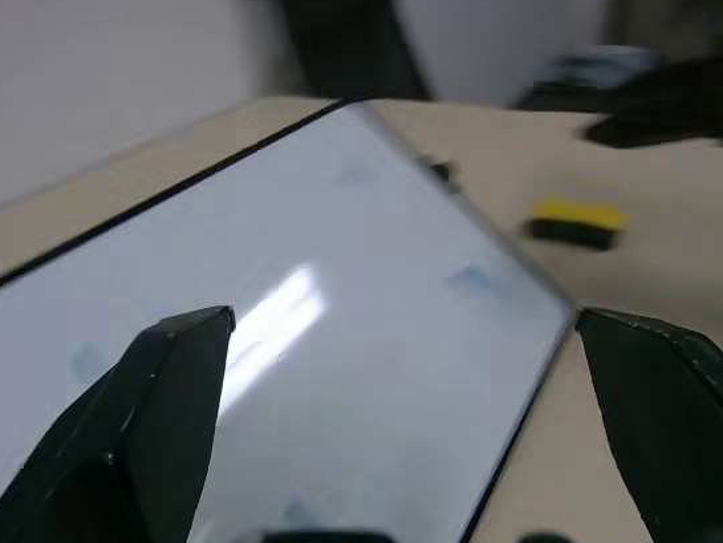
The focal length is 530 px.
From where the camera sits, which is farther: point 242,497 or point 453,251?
point 453,251

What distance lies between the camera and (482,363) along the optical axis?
0.856 feet

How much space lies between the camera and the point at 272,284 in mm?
230

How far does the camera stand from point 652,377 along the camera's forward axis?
7.8 centimetres

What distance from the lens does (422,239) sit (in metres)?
0.292

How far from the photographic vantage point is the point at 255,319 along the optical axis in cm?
21.7

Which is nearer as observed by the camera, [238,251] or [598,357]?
[598,357]

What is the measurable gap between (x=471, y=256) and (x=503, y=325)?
0.148ft

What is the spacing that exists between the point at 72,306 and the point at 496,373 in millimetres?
191

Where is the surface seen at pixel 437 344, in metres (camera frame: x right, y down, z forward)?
(0.037, 0.036, 0.255)

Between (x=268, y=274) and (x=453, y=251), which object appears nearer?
(x=268, y=274)

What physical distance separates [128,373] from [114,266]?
0.149 meters

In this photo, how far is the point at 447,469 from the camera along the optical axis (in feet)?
0.721

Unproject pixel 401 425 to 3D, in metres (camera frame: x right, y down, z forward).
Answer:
(0.017, 0.066, 0.221)

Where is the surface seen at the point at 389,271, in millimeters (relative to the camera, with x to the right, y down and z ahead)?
(14, 0, 267)

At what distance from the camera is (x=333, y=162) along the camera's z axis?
293 mm

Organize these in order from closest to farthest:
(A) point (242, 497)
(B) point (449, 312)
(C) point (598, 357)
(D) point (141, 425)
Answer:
(D) point (141, 425), (C) point (598, 357), (A) point (242, 497), (B) point (449, 312)

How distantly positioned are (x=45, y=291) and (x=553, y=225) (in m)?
0.350

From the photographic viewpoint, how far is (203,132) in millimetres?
740

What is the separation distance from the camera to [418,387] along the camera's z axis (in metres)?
0.236

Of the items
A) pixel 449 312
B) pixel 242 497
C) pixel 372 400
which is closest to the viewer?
pixel 242 497

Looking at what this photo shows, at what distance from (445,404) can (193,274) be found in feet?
0.409

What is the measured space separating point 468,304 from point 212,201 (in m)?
0.140
